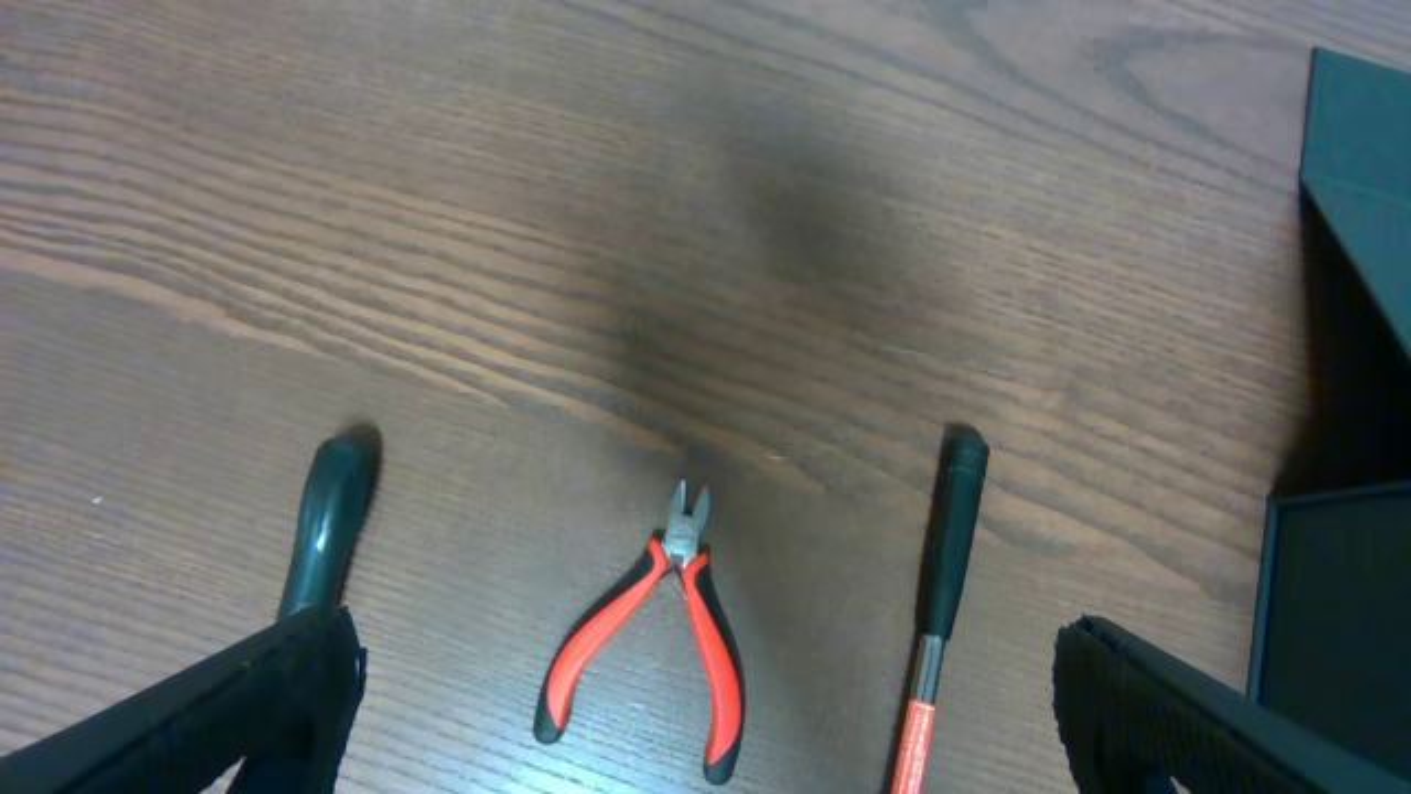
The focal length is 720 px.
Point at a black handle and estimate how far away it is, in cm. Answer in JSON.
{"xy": [966, 451], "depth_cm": 29.2}
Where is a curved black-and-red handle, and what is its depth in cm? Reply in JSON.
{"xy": [609, 614], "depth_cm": 26.8}
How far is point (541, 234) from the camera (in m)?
0.315
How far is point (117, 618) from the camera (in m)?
0.267
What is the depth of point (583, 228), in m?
0.317
